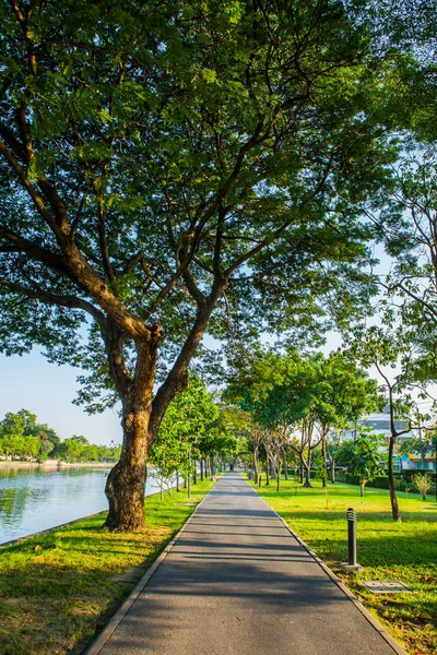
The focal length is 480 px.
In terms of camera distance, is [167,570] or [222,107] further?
[222,107]

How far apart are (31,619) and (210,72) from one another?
21.3ft

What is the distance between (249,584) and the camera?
6.77 metres

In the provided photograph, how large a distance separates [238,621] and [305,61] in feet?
27.7

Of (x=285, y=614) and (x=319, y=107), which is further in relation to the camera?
(x=319, y=107)

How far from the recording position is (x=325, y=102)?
9156 millimetres

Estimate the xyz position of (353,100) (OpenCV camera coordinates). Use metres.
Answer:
(2.40, -4.04, 8.62)

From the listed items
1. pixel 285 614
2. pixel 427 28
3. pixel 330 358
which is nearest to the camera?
pixel 285 614

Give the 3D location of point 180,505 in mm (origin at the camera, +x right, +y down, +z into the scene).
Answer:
(-1552, 7357, 19938)

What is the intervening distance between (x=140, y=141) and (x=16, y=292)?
626 cm

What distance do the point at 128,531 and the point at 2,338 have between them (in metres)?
7.10

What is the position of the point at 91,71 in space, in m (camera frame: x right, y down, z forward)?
(-1.65, -3.32, 6.28)

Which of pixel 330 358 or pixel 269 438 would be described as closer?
pixel 330 358

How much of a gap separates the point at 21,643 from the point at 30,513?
18786mm

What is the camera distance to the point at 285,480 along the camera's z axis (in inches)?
2130

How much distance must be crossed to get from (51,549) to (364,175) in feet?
31.3

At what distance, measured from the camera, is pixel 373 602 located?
20.0 feet

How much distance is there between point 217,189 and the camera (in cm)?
954

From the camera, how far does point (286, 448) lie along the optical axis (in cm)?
5347

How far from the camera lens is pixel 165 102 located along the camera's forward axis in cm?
805

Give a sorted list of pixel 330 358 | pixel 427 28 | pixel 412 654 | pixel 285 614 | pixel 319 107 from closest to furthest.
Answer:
pixel 412 654
pixel 285 614
pixel 427 28
pixel 319 107
pixel 330 358

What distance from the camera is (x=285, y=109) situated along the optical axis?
937 cm

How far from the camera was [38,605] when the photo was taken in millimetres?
5648
